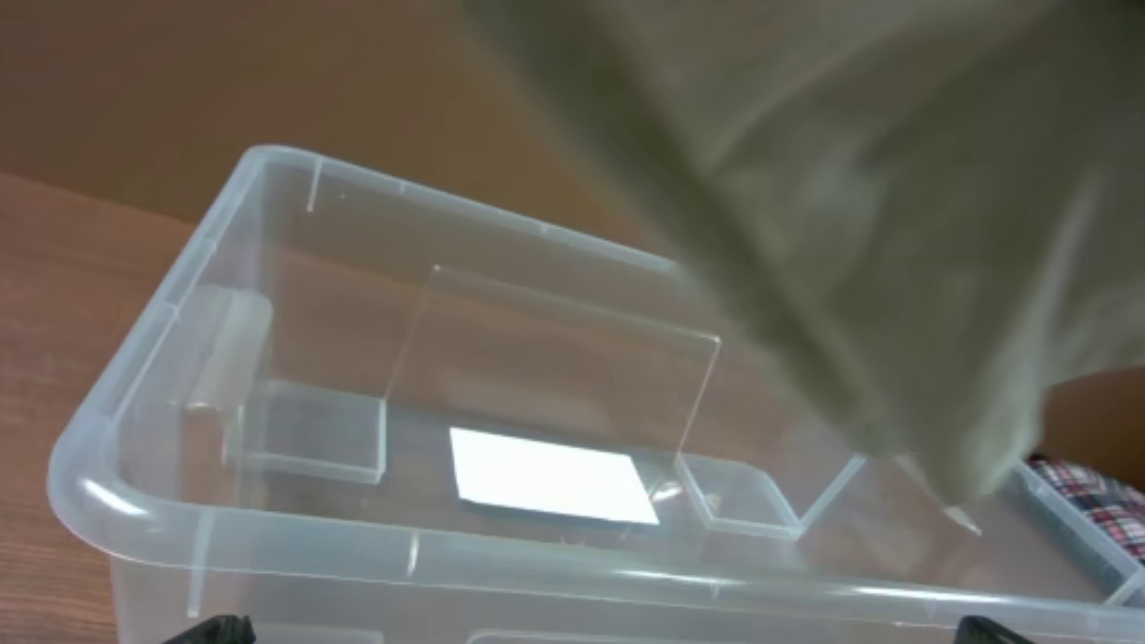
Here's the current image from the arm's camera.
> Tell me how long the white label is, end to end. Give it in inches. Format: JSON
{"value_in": 4.8}
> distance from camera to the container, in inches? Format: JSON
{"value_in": 5.7}
